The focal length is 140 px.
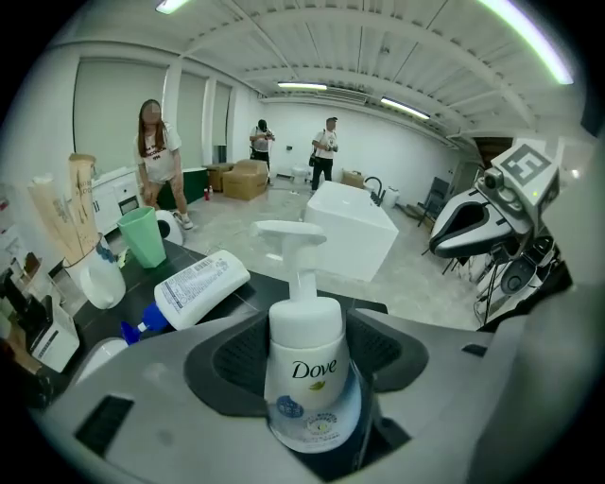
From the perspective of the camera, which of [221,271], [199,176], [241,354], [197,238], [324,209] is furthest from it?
[199,176]

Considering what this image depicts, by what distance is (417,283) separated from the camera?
132.1 cm

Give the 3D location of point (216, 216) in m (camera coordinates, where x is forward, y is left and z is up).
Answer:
(1.853, 1.285, 0.348)

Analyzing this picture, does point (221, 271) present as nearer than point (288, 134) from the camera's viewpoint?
Yes

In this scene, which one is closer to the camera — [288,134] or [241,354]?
[241,354]

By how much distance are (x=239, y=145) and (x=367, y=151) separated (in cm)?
357.3

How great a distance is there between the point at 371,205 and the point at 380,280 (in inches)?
32.32

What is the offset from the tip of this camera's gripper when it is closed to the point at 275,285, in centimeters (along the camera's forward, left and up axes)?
(9.9, 5.3, -1.5)

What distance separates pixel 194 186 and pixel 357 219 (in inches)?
107.91

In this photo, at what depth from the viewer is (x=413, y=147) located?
2.996 meters

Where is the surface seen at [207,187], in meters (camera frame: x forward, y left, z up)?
(2.407, 1.927, 1.056)

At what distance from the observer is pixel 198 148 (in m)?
2.416

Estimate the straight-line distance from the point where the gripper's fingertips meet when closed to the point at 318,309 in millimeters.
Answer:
44

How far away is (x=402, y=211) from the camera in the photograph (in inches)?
140.41

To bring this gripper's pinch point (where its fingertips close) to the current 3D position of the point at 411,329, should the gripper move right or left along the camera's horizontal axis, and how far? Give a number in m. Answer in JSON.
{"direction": "right", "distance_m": 0.038}

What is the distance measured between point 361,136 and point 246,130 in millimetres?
3266

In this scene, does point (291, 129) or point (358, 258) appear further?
point (291, 129)

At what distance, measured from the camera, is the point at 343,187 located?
6.569 ft

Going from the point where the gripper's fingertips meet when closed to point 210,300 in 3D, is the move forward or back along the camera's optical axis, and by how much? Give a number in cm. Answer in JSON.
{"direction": "forward", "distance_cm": 3.2}

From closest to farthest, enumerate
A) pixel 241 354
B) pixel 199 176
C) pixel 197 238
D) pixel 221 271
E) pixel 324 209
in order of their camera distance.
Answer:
pixel 241 354 → pixel 221 271 → pixel 324 209 → pixel 197 238 → pixel 199 176

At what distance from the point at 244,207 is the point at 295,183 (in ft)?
7.100

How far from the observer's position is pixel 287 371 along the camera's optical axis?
0.208 ft

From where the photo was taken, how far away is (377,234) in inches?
41.36

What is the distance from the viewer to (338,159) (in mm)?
3679

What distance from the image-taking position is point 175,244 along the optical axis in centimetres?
23.8

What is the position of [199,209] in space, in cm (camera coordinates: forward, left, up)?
(196.3, 168.6, 50.9)

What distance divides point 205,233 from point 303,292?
6.138 feet
